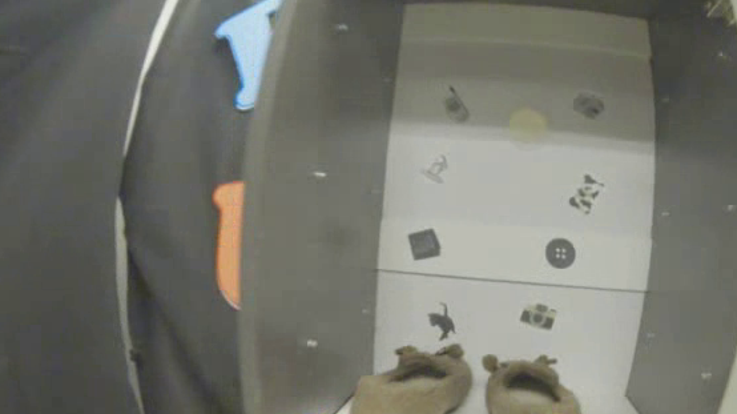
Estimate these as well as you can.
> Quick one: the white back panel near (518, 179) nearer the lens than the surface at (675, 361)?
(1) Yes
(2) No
2
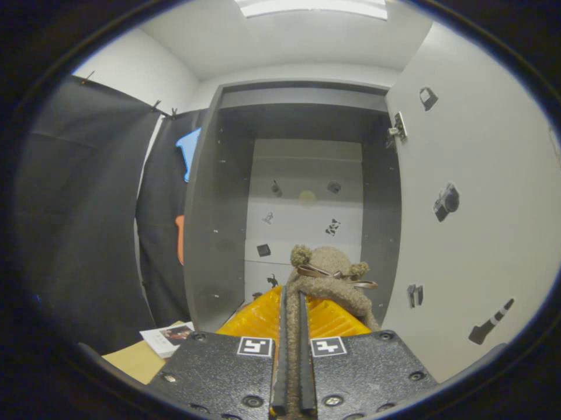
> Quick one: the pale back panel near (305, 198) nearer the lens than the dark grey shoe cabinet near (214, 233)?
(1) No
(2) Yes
1
